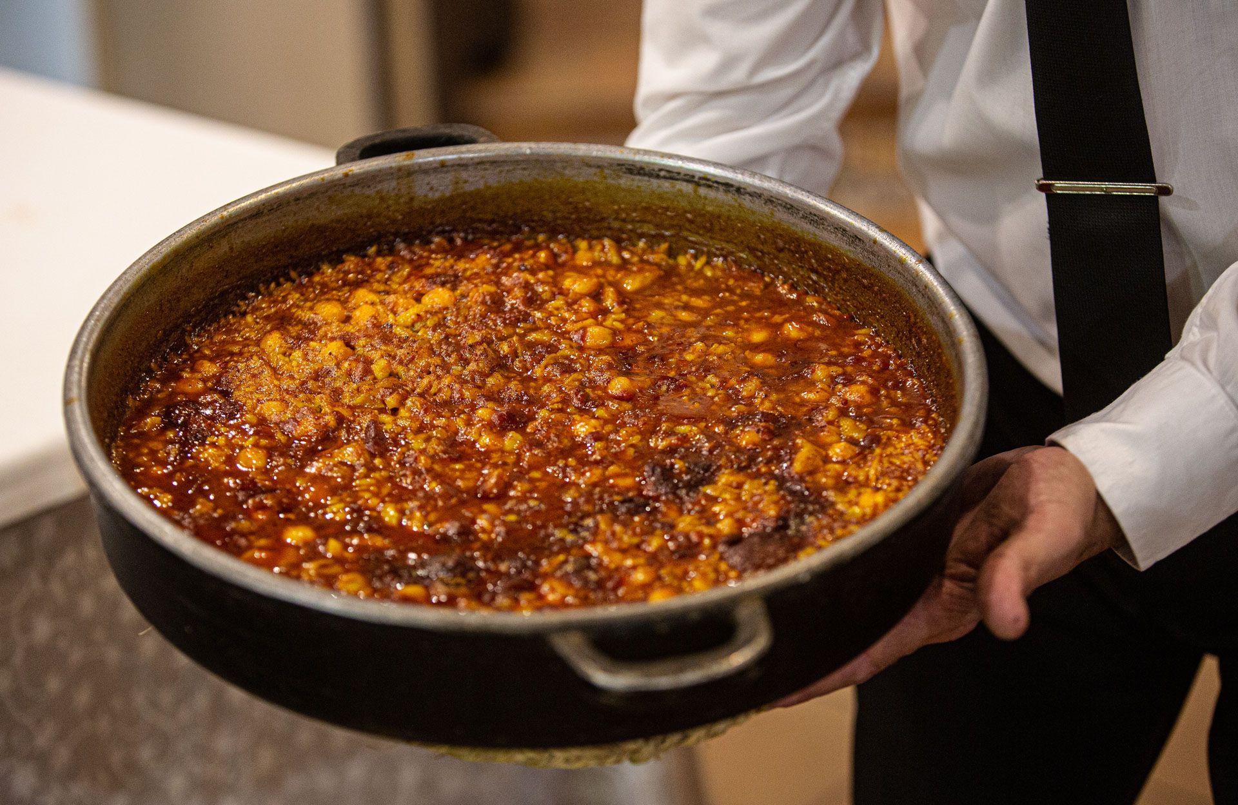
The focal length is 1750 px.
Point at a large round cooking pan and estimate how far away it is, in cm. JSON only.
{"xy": [511, 647], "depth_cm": 72.7}
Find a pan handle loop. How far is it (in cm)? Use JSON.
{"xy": [671, 667], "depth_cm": 72.6}
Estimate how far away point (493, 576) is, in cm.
82.1
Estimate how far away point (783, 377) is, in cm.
96.0
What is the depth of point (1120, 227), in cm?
102.2
